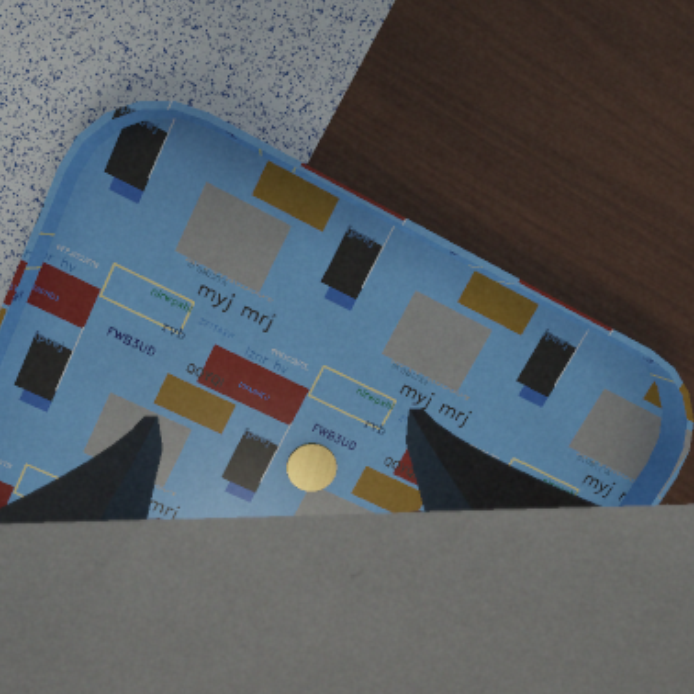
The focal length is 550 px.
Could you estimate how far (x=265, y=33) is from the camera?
0.633 ft

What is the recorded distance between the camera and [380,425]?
0.725ft

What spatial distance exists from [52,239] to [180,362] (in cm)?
6.4

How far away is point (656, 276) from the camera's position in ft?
0.753

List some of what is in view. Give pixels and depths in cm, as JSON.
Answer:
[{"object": "tray", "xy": [283, 342], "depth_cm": 20.9}, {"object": "coin", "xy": [311, 467], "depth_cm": 21.8}]

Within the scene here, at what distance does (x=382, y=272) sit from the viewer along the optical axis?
210 mm

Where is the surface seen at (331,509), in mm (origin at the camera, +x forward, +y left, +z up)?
(224, 7, -67)

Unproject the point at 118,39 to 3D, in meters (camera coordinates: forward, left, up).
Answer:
(0.186, 0.080, 0.106)

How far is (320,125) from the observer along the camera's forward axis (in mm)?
201

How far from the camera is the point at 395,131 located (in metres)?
0.205

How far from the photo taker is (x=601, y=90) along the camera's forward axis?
214mm

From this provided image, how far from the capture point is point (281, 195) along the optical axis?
20.0 cm

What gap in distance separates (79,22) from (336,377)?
154 mm
